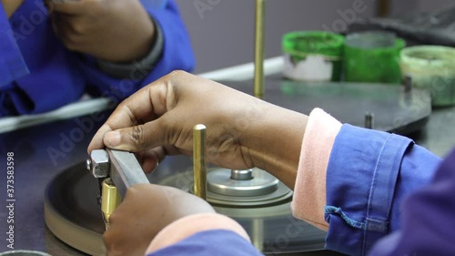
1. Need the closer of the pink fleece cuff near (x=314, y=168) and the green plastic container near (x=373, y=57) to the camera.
pink fleece cuff
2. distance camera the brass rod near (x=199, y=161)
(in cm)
105.9
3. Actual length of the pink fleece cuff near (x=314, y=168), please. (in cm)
11.3
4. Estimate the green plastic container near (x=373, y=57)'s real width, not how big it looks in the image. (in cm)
8.1
